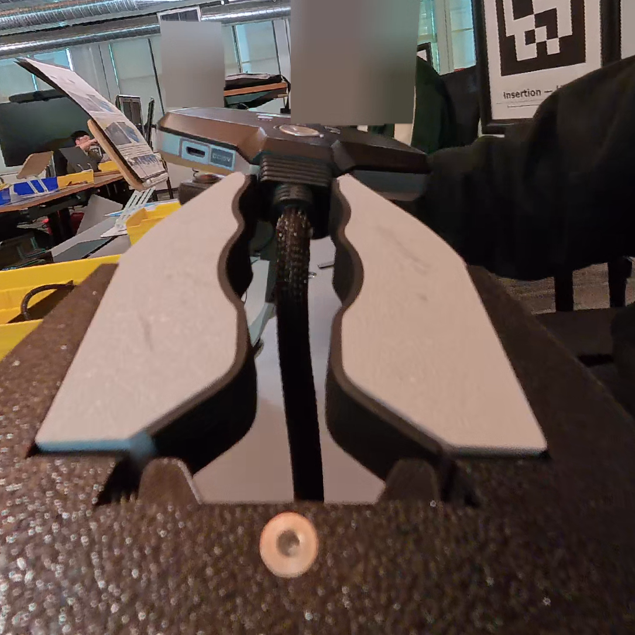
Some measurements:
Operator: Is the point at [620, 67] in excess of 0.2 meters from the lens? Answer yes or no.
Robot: yes
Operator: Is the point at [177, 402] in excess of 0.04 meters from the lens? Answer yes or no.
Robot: yes
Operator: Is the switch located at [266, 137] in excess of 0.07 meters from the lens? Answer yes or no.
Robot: yes
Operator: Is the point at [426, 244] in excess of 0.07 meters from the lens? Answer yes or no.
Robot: yes
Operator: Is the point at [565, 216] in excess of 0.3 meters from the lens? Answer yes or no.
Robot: yes
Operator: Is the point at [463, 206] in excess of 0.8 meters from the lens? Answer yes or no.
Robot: no
